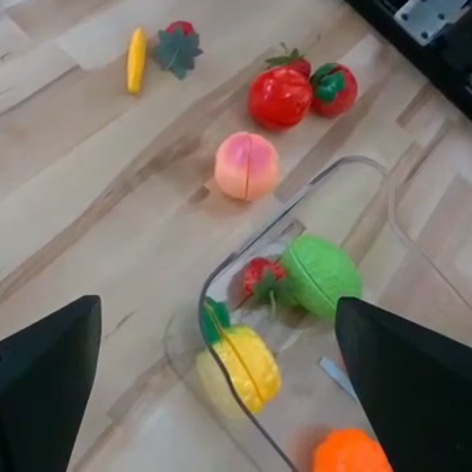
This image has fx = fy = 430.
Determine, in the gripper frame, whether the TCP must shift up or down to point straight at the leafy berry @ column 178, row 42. up
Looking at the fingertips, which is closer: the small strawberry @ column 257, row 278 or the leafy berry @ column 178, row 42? small strawberry
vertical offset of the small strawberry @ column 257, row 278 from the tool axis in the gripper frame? 78 mm down
